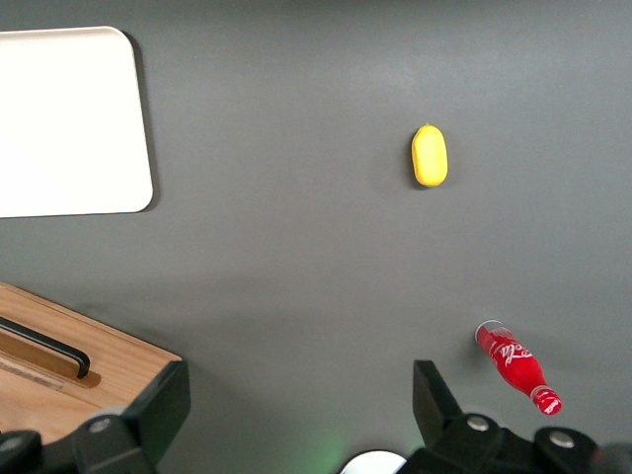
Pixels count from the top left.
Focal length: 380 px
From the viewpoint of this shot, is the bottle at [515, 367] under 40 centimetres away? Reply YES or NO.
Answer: NO
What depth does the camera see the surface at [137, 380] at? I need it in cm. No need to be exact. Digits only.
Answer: 57
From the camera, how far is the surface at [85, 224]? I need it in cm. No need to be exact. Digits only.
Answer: 60
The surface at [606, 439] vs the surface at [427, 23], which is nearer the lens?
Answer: surface at [427, 23]
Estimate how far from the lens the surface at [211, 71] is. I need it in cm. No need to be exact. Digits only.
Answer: 55
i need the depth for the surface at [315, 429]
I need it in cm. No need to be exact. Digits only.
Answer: 68
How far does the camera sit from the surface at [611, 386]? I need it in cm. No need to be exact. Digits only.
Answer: 66
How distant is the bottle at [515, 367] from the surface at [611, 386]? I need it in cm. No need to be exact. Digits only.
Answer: 29
